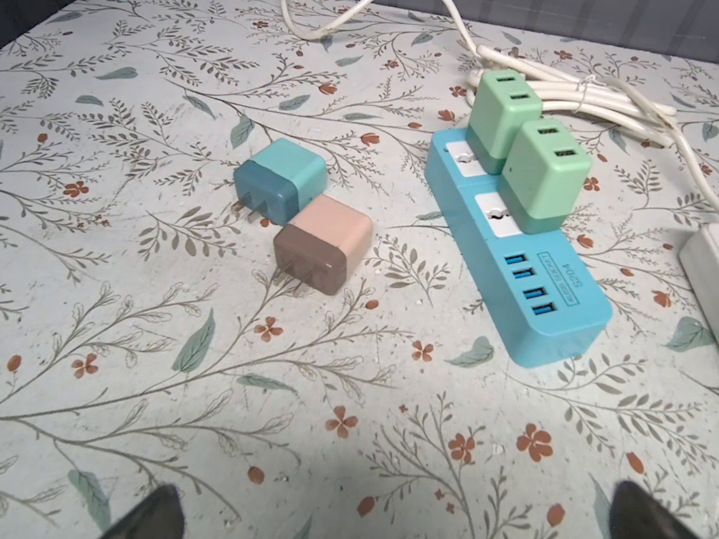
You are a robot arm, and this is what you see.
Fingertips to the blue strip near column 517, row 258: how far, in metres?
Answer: 0.169 m
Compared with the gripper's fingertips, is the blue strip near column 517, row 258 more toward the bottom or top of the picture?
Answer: top
